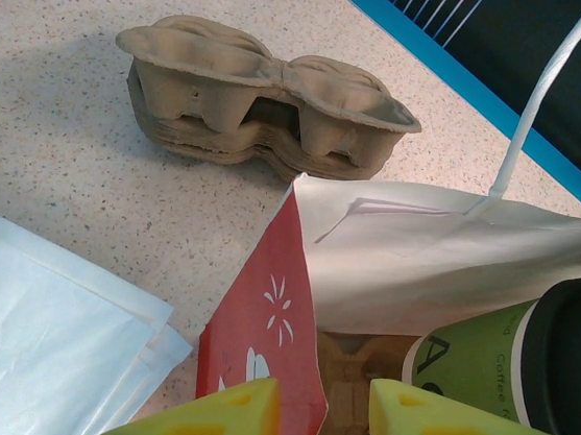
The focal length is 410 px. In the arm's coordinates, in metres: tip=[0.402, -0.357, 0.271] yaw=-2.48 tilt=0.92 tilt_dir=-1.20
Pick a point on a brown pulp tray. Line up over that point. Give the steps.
Brown pulp tray: at (213, 98)
Spot straight below the gripper: (324, 399)
Gap right in the picture ≈ -0.031 m
Gap up in the picture ≈ 0.188 m
Picture right, in the arm's axes = (cos(yaw), sin(yaw)) = (cos(-2.48), sin(-2.48)) = (-0.789, -0.614)
Picture up, in the arm's axes = (-sin(yaw), cos(yaw)) = (0.614, -0.789)
Move = gap right * picture right + gap up * picture up = -0.031 * (-0.789, -0.614) + 0.188 * (0.614, -0.789) = (0.140, -0.129) m
Goal = tip + move = (0.402, -0.357) + (0.140, -0.129) = (0.542, -0.486) m
Length of the move = sqrt(0.140^2 + (-0.129)^2) = 0.190 m
Already lined up (within 0.02 m)? 0.190 >= 0.02, so no
